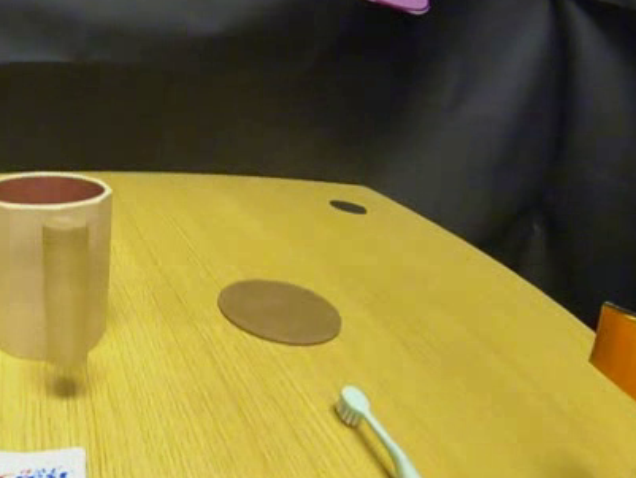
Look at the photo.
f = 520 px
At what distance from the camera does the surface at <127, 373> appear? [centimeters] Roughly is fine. 23
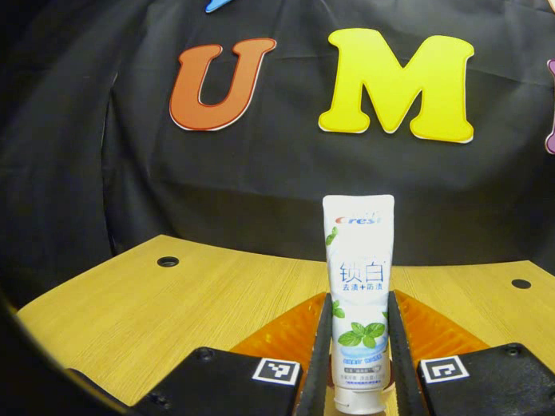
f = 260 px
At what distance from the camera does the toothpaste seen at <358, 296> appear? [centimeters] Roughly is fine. 12
